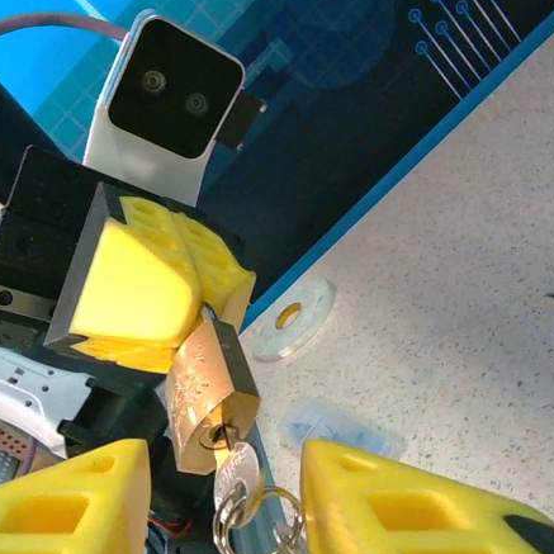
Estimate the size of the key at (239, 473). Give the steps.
Real span ≈ 1.5 cm
Edges: (239, 441), (239, 526)
Span in the image = 526 − 441 = 85 px
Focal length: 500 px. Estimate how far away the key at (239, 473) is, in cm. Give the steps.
Depth = focal length × real span ÷ span in the image = 500 × 1.5 ÷ 85 = 8.8 cm
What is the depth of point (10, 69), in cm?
64.1
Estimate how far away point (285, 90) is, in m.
0.69
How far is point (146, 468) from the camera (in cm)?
8.1
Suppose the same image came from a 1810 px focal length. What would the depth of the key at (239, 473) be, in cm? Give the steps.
Depth = focal length × real span ÷ span in the image = 1810 × 1.5 ÷ 85 = 31.9 cm
